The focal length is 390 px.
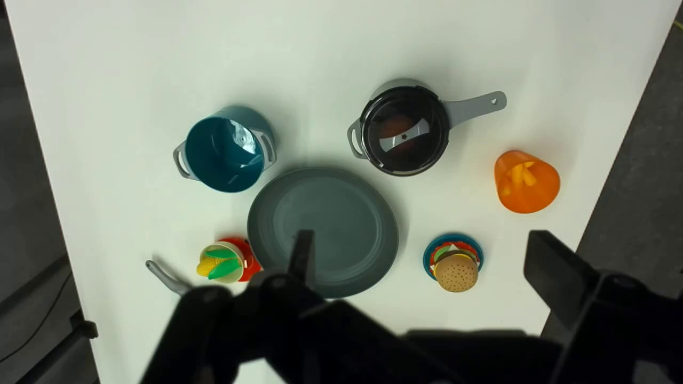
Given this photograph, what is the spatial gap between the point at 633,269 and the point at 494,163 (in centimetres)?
135.2

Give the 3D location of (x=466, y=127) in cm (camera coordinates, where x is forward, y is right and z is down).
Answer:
(57.8, 18.2, -9.8)

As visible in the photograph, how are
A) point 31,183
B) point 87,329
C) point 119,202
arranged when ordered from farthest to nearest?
point 31,183, point 87,329, point 119,202

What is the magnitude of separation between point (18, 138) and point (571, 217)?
1.498 meters

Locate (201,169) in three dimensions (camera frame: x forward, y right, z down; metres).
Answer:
(0.580, -0.210, -0.035)

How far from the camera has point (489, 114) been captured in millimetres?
566

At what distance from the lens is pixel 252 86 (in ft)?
1.925

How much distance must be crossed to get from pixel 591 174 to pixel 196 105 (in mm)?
608

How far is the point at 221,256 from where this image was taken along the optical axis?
65.6cm

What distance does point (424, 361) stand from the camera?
0.076 meters

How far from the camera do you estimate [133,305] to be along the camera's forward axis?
0.818 metres

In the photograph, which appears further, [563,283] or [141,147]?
[141,147]

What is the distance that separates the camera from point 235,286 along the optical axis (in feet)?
2.353

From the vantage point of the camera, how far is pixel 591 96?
1.767 feet

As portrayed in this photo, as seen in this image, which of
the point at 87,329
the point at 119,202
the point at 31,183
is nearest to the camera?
the point at 119,202

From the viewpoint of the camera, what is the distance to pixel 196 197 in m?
0.683

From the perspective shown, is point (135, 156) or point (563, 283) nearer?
point (563, 283)

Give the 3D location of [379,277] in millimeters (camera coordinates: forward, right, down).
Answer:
(667, 61, 143)

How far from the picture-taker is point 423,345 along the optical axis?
8.9cm

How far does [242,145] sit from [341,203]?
18.5 cm

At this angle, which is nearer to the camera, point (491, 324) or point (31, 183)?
point (491, 324)

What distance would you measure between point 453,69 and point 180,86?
40.6cm

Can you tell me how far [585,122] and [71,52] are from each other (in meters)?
0.763
